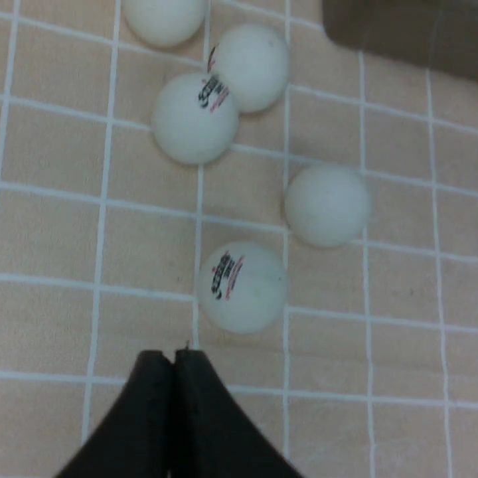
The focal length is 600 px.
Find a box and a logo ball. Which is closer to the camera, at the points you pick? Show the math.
Box: at (455, 40), depth ≈ 30.3 cm
Logo ball: at (243, 287), depth ≈ 24.3 cm
Compare the depths: 24.3 < 30.3
Closer to the camera: logo ball
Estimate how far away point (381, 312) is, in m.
0.308
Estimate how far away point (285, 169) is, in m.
0.306
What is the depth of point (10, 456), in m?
0.230
